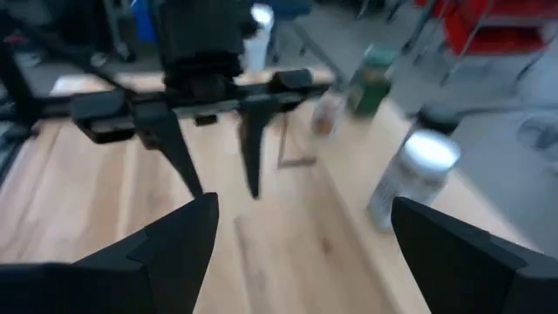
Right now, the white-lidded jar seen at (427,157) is 18.7 cm from the gripper tips.
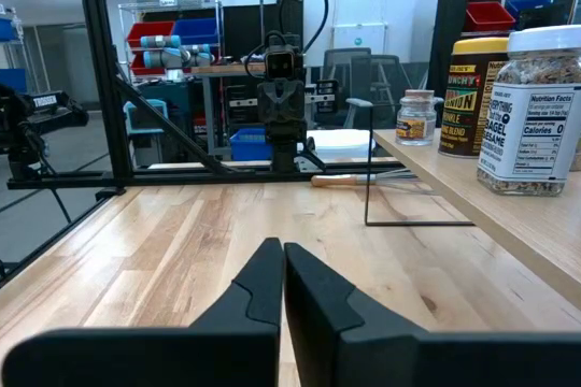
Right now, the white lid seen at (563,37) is 22.9 cm from the gripper tips.
